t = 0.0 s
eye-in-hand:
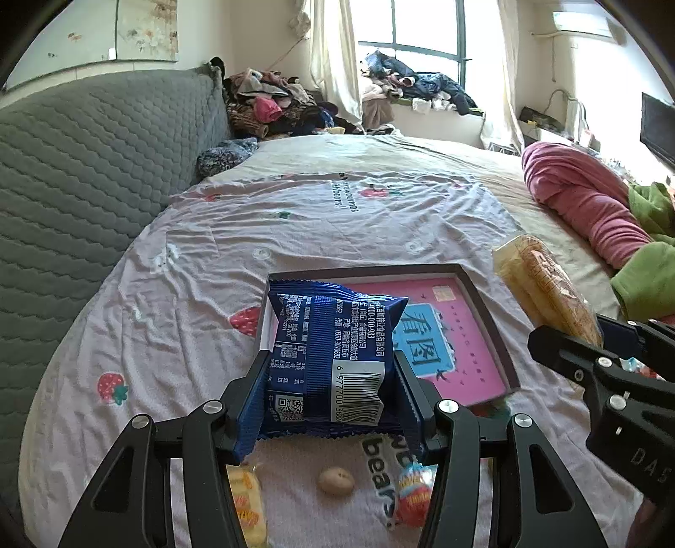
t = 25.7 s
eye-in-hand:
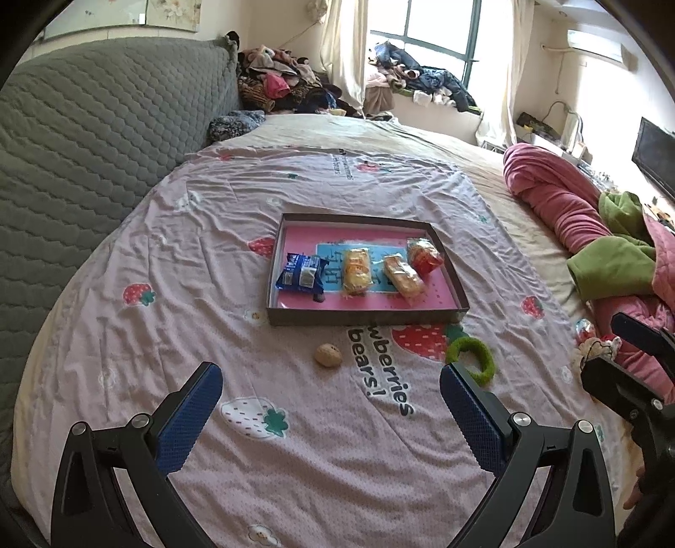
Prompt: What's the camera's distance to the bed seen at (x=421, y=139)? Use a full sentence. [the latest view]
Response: The camera is separated from the bed seen at (x=421, y=139) by 117.0 centimetres.

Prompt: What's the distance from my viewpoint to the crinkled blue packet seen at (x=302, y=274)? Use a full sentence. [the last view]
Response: The crinkled blue packet seen at (x=302, y=274) has a depth from the camera of 38.8 centimetres.

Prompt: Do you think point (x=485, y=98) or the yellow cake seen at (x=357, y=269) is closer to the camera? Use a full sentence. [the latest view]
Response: Of the two, point (x=485, y=98) and the yellow cake seen at (x=357, y=269), the one nearest the camera is the yellow cake seen at (x=357, y=269).

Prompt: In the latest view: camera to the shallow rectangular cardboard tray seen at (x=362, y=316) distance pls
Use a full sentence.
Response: The depth at the shallow rectangular cardboard tray seen at (x=362, y=316) is 36.2 centimetres.

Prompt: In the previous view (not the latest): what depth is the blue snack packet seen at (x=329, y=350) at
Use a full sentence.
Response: The blue snack packet seen at (x=329, y=350) lies at roughly 10.7 centimetres from the camera.

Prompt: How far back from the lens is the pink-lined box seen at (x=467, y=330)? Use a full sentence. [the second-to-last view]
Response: From the lens, the pink-lined box seen at (x=467, y=330) is about 33.2 centimetres away.

